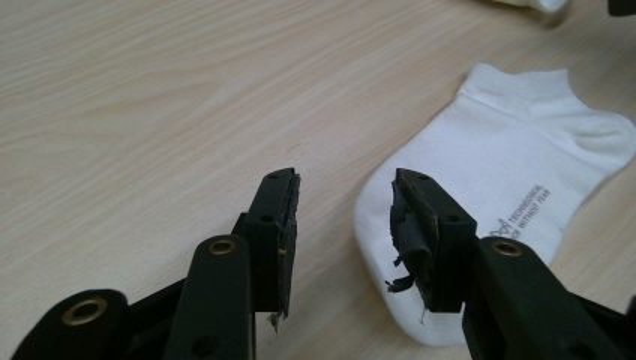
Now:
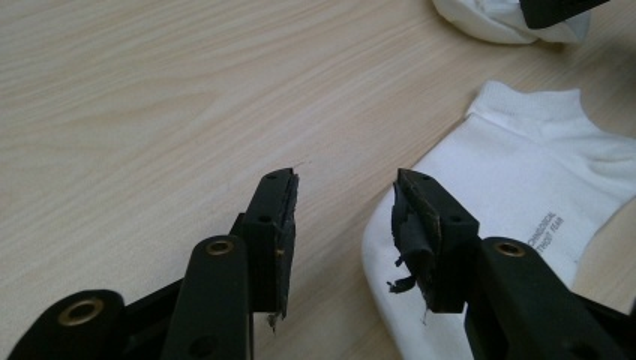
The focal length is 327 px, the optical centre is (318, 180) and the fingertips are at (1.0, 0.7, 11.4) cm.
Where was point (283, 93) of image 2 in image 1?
[280, 81]
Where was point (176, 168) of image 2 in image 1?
[181, 151]
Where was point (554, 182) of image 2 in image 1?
[541, 157]
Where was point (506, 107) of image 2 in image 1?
[494, 88]
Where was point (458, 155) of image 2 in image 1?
[448, 133]
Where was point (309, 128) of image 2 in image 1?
[306, 112]
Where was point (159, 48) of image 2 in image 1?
[164, 44]
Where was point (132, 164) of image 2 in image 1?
[141, 148]
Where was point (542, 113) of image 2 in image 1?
[530, 92]
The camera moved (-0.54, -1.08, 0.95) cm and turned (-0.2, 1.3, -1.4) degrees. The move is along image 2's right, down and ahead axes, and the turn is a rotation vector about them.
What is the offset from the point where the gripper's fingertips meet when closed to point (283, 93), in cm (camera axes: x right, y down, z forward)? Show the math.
In image 1: (280, 81)
Lens distortion: small
With the camera's turn undone = (280, 81) rotated by (0.2, -1.3, 1.4) degrees = (275, 78)
Shift in y = 78 - 93 = -15 px
Pixels from centre = 78 - 180 = -102 px
Depth = (focal length * move down - pixels from centre * move ahead) / shift = (327 * (-1.08) - (-102) * 0.95) / (-15) = (-353.16 - (-96.9)) / (-15) = -256.26 / (-15) = 17.1 cm
Right of the camera = (x - centre x) * depth / focal length = (283 - 318) * 17.1 / 327 = -1.8 cm
Down from the camera = (y - centre y) * depth / focal length = (93 - 180) * 17.1 / 327 = -4.5 cm
Offset = (right, down, depth) - fingertips = (-1.8, -4.5, 17.1) - (1.0, 0.7, 11.4) = (-2.8, -5.2, 5.7) cm
Between the fingers? no
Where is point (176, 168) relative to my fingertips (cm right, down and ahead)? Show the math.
In image 1: (181, 151)
Lens distortion: small
With the camera's turn undone = (181, 151) rotated by (0.2, -1.3, 1.4) degrees = (173, 146)
Shift in y = 146 - 168 = -22 px
Pixels from centre = 146 - 180 = -34 px
Depth = (focal length * move down - pixels from centre * move ahead) / shift = (327 * (-1.08) - (-34) * 0.95) / (-22) = (-353.16 - (-32.3)) / (-22) = -320.86 / (-22) = 14.6 cm
Right of the camera = (x - centre x) * depth / focal length = (176 - 318) * 14.6 / 327 = -6.3 cm
Down from the camera = (y - centre y) * depth / focal length = (168 - 180) * 14.6 / 327 = -0.5 cm
Offset = (right, down, depth) - fingertips = (-6.3, -0.5, 14.6) - (1.0, 0.7, 11.4) = (-7.3, -1.2, 3.2) cm
Between the fingers? no
